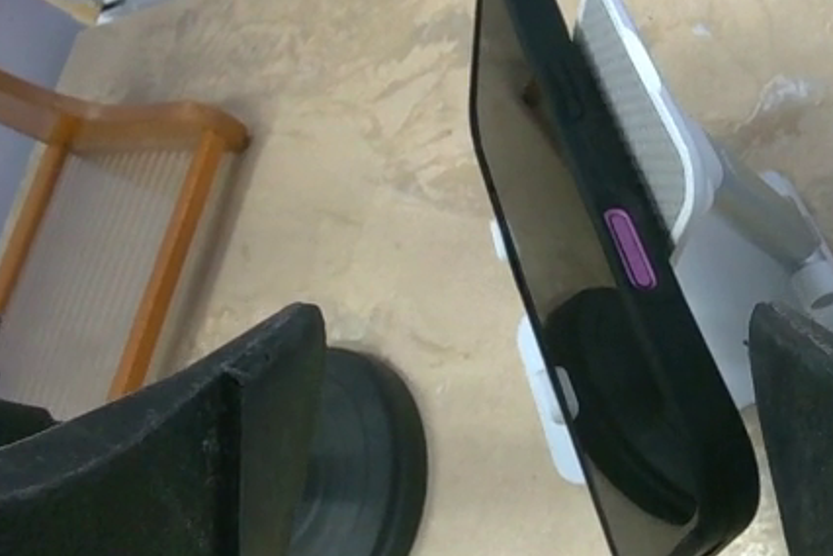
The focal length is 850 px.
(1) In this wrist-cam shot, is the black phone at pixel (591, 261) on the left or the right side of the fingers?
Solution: right
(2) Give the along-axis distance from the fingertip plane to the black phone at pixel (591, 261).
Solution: 0.023 meters
